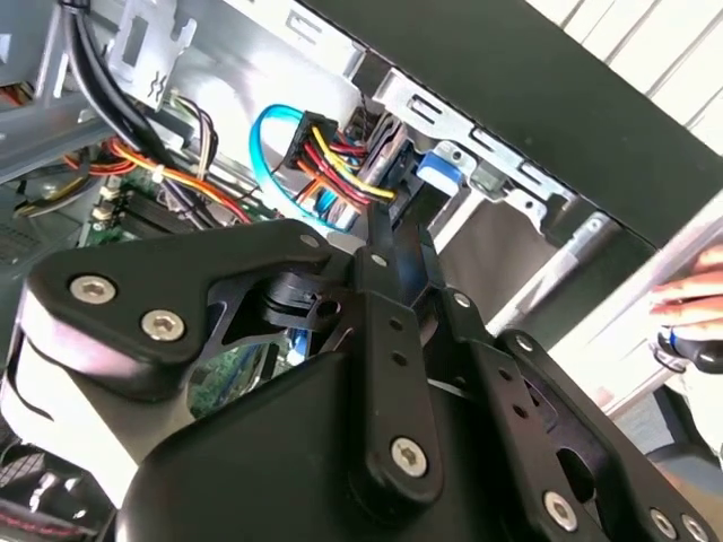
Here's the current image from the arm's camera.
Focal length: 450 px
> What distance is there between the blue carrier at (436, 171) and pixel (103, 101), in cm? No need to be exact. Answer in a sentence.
Between the blue carrier at (436, 171) and pixel (103, 101), the distance is 16 cm.
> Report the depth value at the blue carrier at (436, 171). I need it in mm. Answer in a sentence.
The estimated depth of the blue carrier at (436, 171) from the camera is 168 mm.
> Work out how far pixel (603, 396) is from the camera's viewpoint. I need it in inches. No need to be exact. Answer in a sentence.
Pixel (603, 396) lies at roughly 17 in from the camera.
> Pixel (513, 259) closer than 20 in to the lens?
Yes.
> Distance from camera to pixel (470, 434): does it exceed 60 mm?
Yes.
